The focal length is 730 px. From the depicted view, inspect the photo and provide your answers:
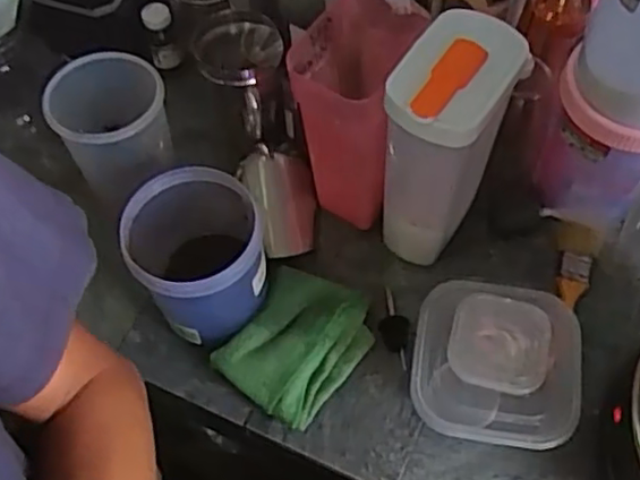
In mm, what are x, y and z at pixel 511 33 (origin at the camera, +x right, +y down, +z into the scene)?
(154, -166, 579)

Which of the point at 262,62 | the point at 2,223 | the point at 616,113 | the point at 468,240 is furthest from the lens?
the point at 468,240

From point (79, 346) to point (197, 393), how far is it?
0.794 ft

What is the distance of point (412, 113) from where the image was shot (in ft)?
1.767

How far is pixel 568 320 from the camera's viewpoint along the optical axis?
0.639 m

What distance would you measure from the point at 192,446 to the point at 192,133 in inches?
34.04

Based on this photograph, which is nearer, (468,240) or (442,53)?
(442,53)

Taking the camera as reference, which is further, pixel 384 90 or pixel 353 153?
pixel 353 153

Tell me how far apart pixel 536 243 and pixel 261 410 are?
1.111 ft

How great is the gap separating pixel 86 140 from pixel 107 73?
73 mm

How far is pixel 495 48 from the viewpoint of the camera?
574mm

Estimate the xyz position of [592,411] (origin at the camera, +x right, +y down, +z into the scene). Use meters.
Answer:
(0.260, 0.164, 0.685)

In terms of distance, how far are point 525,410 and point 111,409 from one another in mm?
346

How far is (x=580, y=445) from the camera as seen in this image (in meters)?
0.663

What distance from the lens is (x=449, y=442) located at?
0.660 m

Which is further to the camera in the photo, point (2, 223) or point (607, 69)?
point (607, 69)

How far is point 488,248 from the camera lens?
0.770m

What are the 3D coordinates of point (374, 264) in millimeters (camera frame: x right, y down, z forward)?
(57, 25, 757)

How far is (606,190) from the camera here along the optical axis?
0.767m

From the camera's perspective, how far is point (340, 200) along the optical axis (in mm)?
735

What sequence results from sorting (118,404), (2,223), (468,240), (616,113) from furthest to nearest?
(468,240) → (616,113) → (118,404) → (2,223)

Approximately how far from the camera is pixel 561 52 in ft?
2.346

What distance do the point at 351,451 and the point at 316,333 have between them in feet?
0.365
